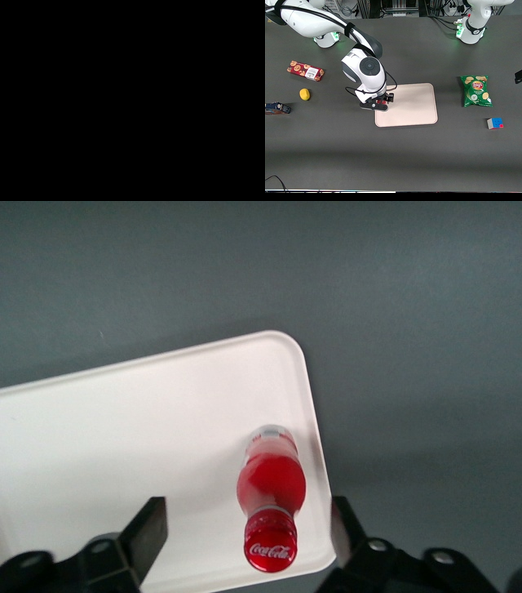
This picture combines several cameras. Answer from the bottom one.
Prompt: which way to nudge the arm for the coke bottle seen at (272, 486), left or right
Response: right

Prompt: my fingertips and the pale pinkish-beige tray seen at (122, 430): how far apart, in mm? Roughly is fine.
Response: 203

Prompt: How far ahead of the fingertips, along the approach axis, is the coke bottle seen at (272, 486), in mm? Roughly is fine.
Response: 35

